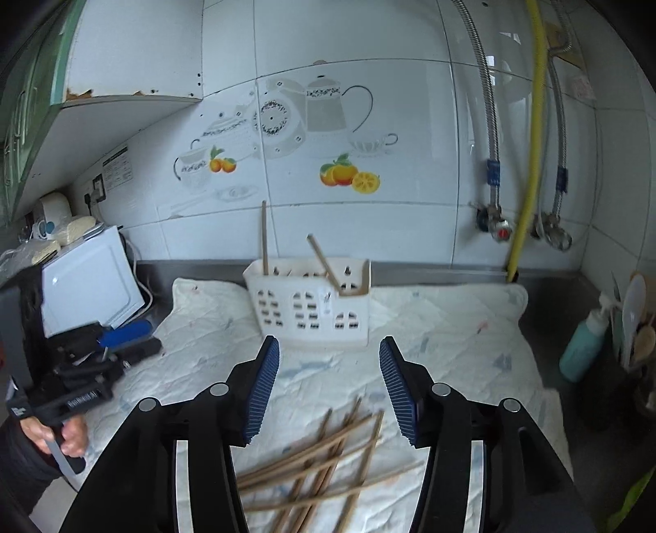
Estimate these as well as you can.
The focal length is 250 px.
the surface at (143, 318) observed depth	55.9 cm.
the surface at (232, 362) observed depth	40.0 cm.
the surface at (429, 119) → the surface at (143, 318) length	79.7 cm.
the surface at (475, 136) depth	30.2 cm.
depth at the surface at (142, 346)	16.6 cm.
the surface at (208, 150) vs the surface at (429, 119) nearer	The surface at (429, 119).
